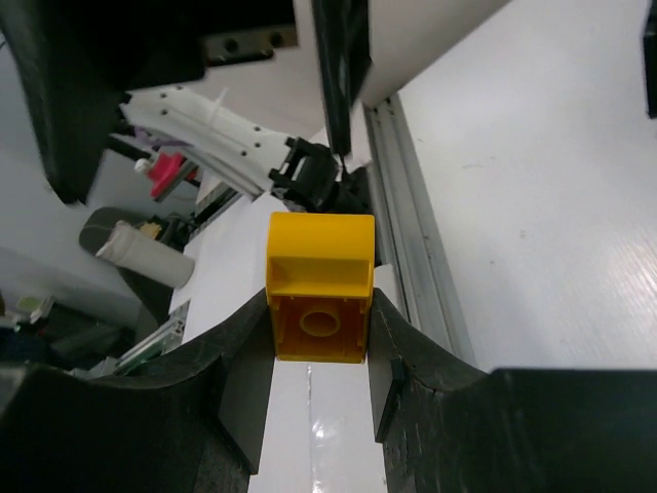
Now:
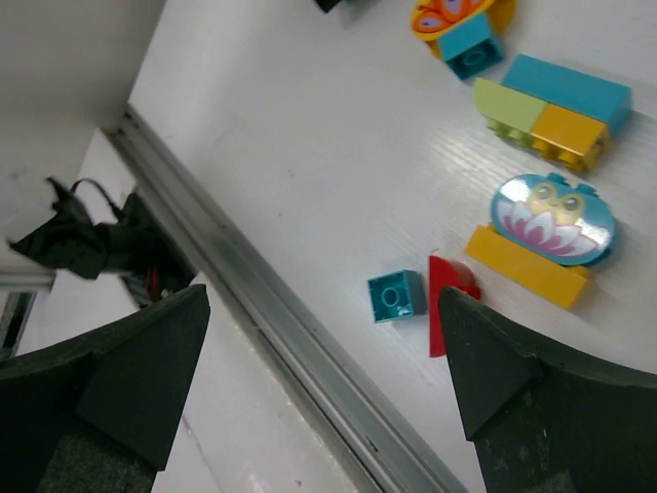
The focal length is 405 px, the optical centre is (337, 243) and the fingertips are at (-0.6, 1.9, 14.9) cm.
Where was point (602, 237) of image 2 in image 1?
out of view
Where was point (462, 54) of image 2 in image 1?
out of view
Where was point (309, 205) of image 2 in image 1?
[524, 271]
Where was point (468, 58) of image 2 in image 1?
out of view
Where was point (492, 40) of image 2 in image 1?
out of view
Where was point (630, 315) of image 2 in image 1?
out of view
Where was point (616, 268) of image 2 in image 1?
out of view
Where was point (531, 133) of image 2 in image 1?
out of view
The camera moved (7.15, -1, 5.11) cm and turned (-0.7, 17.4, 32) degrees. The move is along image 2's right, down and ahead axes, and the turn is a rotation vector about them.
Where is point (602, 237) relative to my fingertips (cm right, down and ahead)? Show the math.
Match in image 1: out of view, so can't triangulate
Depth by eye ≈ 19.6 cm
Right of the camera ≈ 13.0 cm
Down from the camera ≈ -0.3 cm
From the fingertips = (right, down, depth) − fingertips = (13.0, -0.3, 19.6) − (-0.6, 1.9, 14.9) = (13.6, -2.2, 4.7) cm
Between the fingers? no
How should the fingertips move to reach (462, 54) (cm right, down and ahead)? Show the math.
Match in image 1: out of view, so can't triangulate
Depth by eye ≈ 26.1 cm
Right of the camera ≈ 8.2 cm
Down from the camera ≈ -12.3 cm
From the fingertips = (right, down, depth) − fingertips = (8.2, -12.3, 26.1) − (-0.6, 1.9, 14.9) = (8.8, -14.2, 11.2) cm
Between the fingers? no
